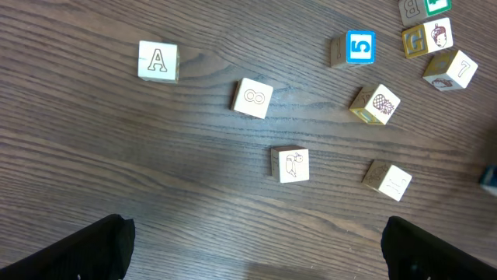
Q: If air were blown at the owl cube seen at (377, 102) from the photo's middle outward, which way would the owl cube seen at (377, 102) be pushed, right or left?
A: right
Q: In standard image pixel coordinates, would the check x(the white-faced cube seen at (159, 54)) < x(the owl cube seen at (377, 102)) pass?
A: yes
Q: A curtain is lowered over the photo from its top edge. Which of the owl cube seen at (377, 102) or the white-faced cube seen at (159, 54) gets covered first?
A: the white-faced cube
Q: In standard image coordinates, where y grows downward, which of the owl cube seen at (377, 102) or the white-faced cube seen at (159, 54) has the larger y value?
A: the owl cube
